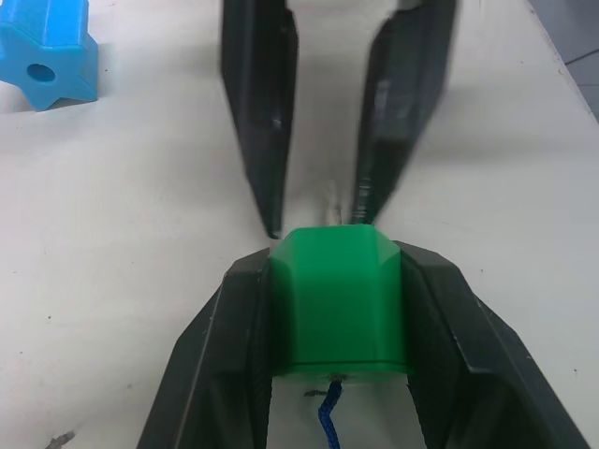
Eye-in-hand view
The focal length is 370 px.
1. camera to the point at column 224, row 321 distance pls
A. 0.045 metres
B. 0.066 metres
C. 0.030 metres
B. 0.066 metres
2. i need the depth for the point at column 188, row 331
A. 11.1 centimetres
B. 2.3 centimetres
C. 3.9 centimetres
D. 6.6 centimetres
D. 6.6 centimetres
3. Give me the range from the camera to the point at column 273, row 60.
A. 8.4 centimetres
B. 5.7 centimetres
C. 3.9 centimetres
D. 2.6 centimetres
A. 8.4 centimetres
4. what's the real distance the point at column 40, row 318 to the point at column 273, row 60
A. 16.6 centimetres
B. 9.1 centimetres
B. 9.1 centimetres
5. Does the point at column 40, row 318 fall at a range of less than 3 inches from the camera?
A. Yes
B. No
B. No
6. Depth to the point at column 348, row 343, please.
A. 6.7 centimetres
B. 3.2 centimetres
A. 6.7 centimetres
